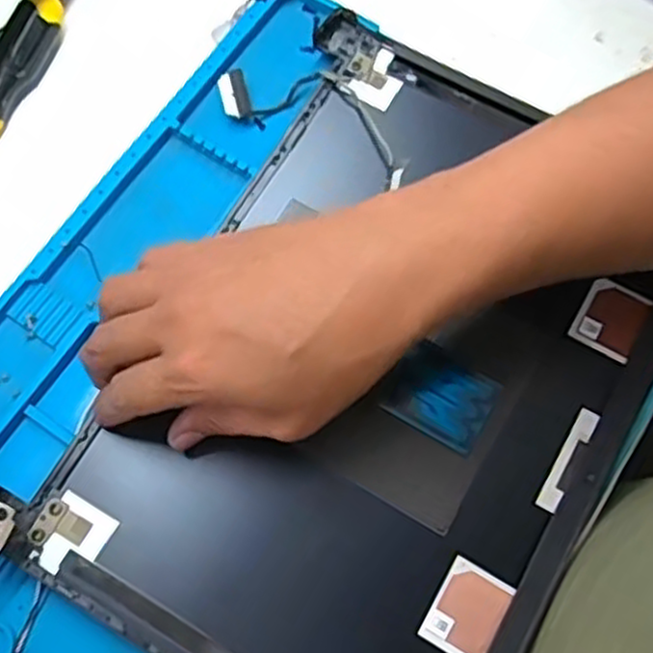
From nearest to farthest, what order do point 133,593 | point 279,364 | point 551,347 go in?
point 279,364 → point 133,593 → point 551,347

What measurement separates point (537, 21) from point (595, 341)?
0.731 ft

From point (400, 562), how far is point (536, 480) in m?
0.082

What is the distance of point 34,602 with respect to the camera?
36.1cm

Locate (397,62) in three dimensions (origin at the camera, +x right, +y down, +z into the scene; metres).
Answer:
(0.042, -0.160, 0.466)

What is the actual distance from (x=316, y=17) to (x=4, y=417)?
0.309 meters

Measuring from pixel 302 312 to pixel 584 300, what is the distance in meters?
0.190

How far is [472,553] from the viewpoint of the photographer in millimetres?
374

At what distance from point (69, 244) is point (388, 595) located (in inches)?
10.00

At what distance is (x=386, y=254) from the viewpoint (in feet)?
0.991

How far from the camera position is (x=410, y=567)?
0.371 meters

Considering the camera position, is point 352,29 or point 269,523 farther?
point 352,29

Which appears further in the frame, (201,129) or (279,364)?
(201,129)

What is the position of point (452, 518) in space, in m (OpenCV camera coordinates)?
(0.061, 0.095, 0.378)

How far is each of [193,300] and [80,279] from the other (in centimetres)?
13.1

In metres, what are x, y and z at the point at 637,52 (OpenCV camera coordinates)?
(0.191, -0.169, 0.489)

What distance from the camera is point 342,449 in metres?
0.383

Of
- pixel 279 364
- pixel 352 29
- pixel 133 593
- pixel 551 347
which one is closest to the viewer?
pixel 279 364

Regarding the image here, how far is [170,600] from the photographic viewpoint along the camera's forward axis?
357 mm

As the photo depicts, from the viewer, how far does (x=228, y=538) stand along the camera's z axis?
0.369 meters

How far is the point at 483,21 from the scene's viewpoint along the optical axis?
514 mm

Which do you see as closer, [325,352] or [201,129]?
[325,352]

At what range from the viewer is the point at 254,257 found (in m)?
0.315
